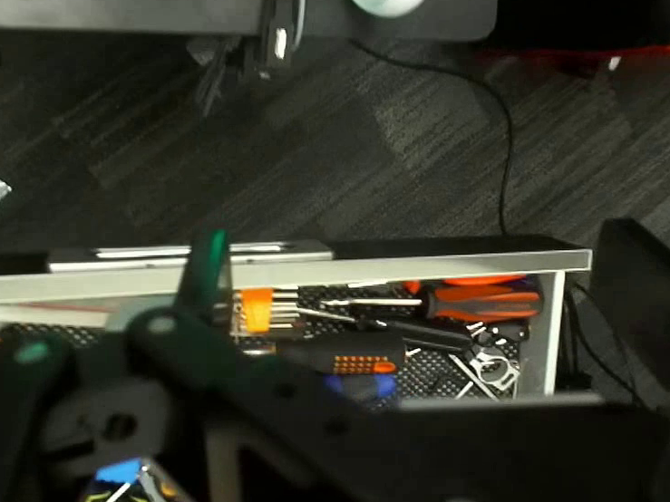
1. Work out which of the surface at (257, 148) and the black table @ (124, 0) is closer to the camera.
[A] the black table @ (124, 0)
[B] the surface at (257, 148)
A
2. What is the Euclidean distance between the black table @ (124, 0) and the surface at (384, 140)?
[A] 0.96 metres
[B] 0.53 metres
A
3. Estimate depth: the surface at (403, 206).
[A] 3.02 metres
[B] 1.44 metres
B
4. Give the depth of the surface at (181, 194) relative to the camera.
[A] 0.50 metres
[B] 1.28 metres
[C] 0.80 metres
B
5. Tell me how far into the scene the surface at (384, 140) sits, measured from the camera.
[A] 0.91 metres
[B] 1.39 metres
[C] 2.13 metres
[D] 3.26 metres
B
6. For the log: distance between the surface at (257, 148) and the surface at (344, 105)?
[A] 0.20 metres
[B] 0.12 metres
A
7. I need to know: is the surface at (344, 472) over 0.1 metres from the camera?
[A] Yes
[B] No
B
